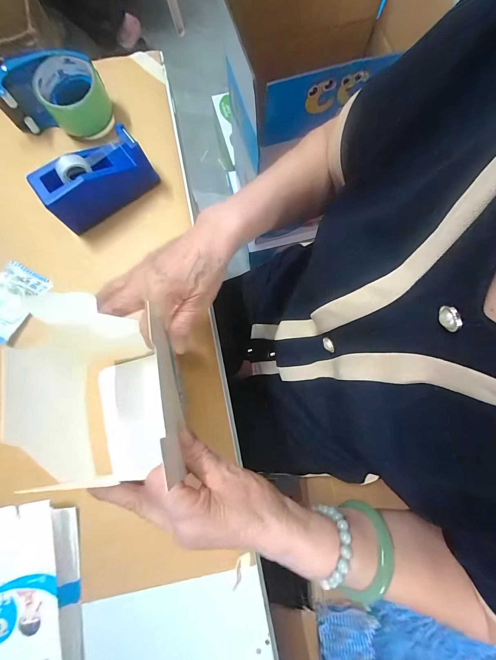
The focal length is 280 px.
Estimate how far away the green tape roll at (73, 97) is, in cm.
40.9
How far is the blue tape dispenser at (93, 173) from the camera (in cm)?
38.3
